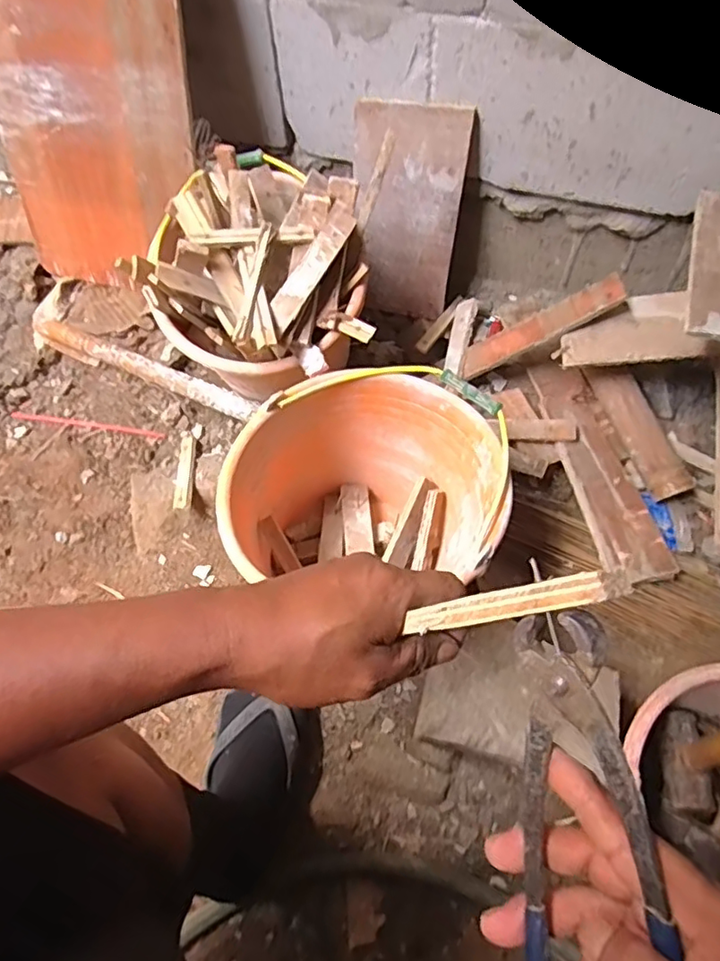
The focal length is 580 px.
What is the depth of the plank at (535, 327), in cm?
85.2
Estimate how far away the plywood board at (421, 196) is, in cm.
88.7
